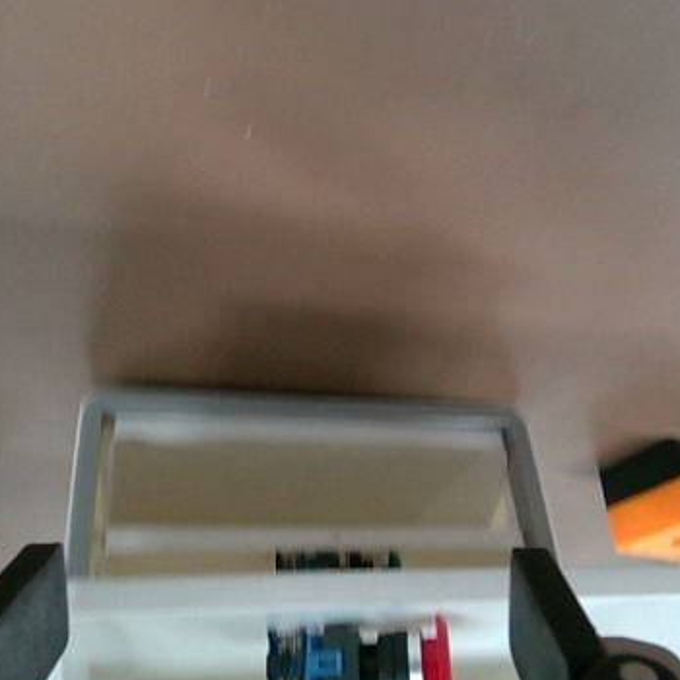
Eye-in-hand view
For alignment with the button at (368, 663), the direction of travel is right.
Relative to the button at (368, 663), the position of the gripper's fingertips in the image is higher.
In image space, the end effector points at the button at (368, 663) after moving down.
